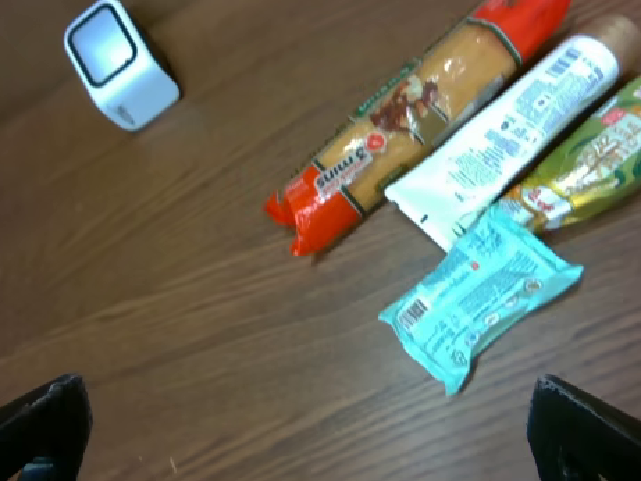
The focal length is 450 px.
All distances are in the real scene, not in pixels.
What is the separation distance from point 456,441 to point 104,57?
0.533 m

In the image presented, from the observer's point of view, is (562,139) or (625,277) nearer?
(625,277)

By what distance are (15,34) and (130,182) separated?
0.897ft

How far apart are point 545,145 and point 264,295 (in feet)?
0.883

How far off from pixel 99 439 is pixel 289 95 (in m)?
0.409

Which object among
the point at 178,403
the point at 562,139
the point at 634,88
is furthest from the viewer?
the point at 178,403

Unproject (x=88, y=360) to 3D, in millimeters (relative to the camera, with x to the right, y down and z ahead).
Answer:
(-254, 131, 484)

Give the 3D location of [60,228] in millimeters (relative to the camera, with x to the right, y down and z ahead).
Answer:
(-332, -15, 563)

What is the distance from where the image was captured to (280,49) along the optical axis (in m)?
0.511

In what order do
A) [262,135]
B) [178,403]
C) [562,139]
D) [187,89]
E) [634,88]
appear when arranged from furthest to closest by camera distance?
[187,89]
[262,135]
[178,403]
[562,139]
[634,88]

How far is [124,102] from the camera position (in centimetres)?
52.5

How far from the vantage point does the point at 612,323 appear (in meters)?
0.318

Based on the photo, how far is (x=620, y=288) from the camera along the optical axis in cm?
32.2

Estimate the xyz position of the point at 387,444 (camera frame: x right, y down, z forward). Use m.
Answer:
(0.051, 0.157, 0.350)

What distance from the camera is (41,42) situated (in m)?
0.603

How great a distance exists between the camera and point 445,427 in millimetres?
338

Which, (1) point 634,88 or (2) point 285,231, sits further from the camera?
(2) point 285,231

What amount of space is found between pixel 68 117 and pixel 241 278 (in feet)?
1.297

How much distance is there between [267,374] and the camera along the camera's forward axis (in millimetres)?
403

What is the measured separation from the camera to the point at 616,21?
33.4cm

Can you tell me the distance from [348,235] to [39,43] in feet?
1.735

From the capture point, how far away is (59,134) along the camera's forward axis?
0.622m

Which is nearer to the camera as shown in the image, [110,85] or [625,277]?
[625,277]
